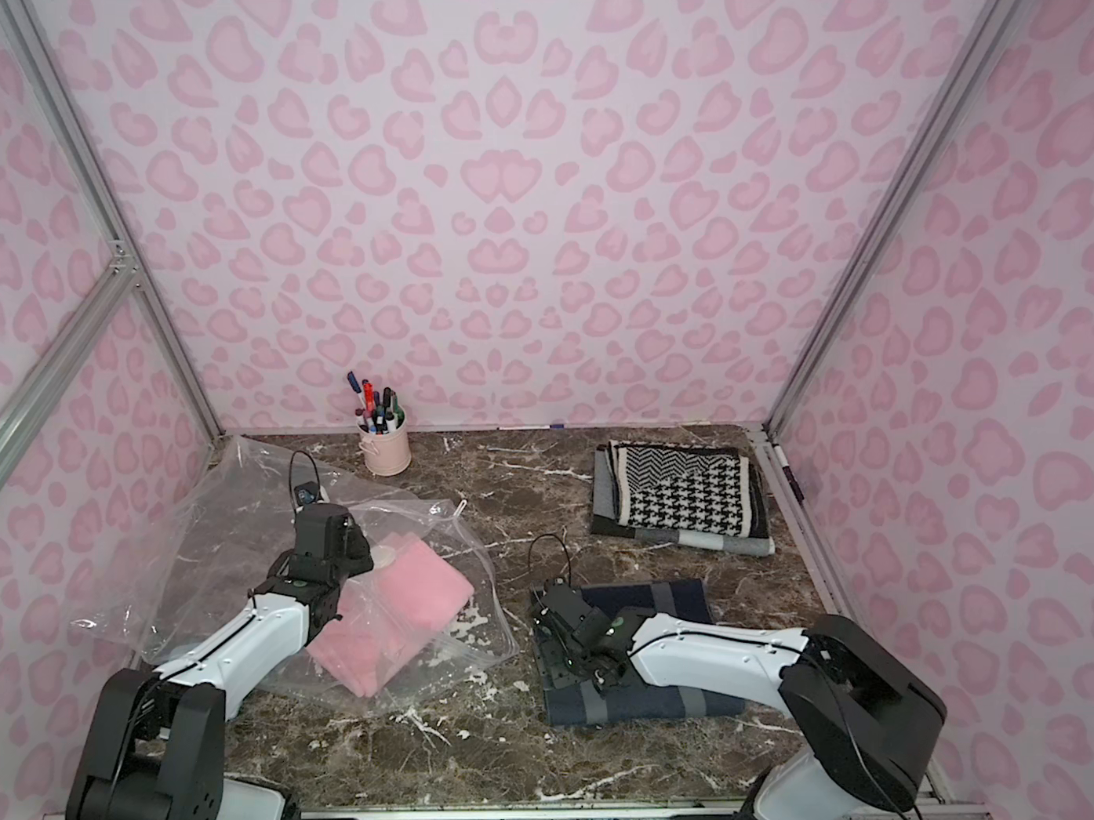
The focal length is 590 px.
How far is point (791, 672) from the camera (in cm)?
48.2
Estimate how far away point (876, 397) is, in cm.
98.8
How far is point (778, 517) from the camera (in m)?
1.096
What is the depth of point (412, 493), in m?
1.120
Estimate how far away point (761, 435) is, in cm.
125.2
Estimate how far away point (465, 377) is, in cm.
117.9
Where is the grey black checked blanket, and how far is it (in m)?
(759, 542), 1.022 m
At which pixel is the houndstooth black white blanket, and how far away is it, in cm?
(660, 485), 106.3 cm
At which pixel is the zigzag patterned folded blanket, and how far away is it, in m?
(630, 462), 1.089 m
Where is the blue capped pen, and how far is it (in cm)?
(351, 379), 108.6 cm
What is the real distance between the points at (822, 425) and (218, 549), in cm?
115.9
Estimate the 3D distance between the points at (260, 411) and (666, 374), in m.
0.841
